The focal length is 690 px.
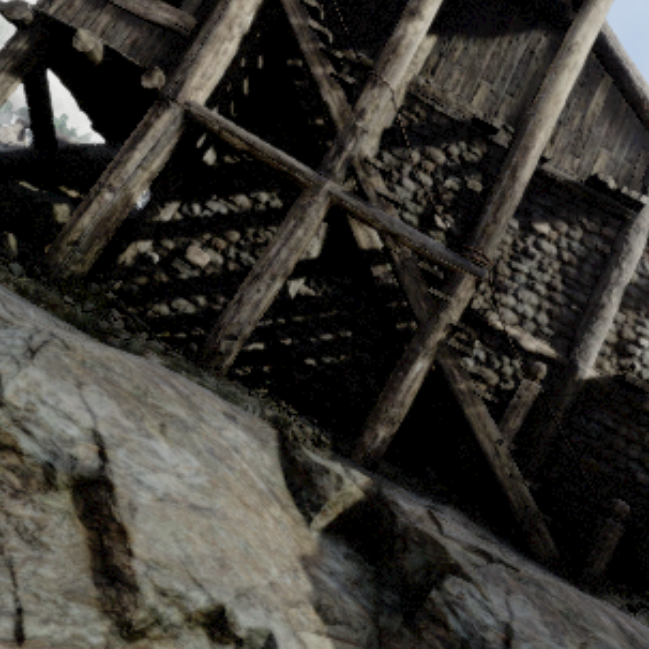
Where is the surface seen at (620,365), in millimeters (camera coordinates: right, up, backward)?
(5103, -695, -11502)

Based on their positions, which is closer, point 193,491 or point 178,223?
point 193,491

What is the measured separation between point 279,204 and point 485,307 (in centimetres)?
391

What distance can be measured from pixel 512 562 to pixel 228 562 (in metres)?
3.57

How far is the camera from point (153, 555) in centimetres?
499

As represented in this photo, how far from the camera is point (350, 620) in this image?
20.6 feet

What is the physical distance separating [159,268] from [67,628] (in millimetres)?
7667

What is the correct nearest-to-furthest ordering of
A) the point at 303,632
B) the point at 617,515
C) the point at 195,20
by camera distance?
the point at 303,632 → the point at 617,515 → the point at 195,20

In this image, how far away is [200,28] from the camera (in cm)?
977

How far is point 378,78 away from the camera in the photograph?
9.64 meters

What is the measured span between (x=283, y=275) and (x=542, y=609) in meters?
5.14

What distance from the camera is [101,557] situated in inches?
194

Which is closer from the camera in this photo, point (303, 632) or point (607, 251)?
point (303, 632)

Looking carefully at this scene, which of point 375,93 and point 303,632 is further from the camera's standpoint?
point 375,93

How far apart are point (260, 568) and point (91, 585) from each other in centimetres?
149

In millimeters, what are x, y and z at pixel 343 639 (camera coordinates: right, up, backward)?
(188, -2755, -5969)

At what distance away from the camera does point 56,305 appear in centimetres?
764

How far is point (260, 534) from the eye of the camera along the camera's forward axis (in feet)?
20.2

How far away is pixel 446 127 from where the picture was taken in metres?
11.9

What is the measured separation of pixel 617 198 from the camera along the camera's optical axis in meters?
11.7

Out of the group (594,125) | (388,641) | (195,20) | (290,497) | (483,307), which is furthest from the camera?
(594,125)

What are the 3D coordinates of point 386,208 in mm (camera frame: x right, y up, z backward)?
(892, 1605, -9484)

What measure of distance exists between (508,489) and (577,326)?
3.80 m
